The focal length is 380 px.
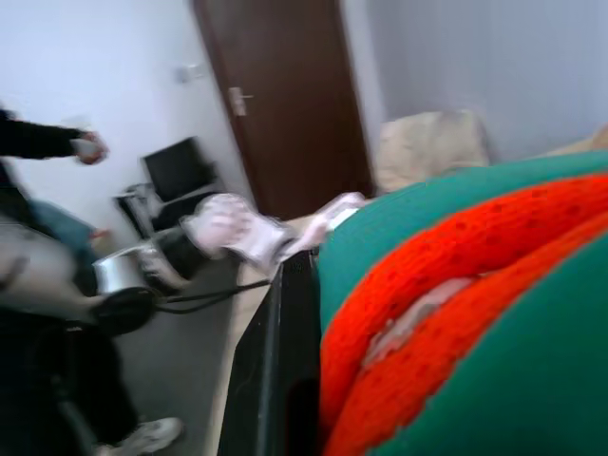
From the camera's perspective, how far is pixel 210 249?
1.385ft

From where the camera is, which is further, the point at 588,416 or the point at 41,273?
the point at 41,273

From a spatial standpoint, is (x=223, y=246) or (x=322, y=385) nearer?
(x=322, y=385)

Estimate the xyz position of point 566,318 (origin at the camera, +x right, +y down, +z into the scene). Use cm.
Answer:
(3.5, 1.2, 4.8)

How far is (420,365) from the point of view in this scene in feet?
0.176

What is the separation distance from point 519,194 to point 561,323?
1.03 inches

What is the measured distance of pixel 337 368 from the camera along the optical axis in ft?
0.195

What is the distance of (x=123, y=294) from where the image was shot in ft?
1.162

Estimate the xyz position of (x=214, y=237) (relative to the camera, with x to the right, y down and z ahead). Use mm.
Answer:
(-96, 12, 423)

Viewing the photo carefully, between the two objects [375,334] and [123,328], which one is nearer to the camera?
[375,334]

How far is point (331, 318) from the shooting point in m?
0.065

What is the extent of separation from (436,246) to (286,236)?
0.374m

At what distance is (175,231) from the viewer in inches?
16.72

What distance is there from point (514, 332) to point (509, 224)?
0.021 metres

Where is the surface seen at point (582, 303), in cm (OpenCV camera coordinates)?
(3.7, 1.0, 4.8)

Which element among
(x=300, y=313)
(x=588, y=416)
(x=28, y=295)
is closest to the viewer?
(x=588, y=416)

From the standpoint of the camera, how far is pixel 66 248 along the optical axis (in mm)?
346

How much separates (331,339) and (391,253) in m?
0.018

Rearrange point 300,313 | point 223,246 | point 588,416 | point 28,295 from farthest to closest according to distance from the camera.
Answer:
point 223,246 > point 28,295 > point 300,313 > point 588,416

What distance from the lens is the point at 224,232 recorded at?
0.427 m

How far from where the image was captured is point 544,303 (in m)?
0.050
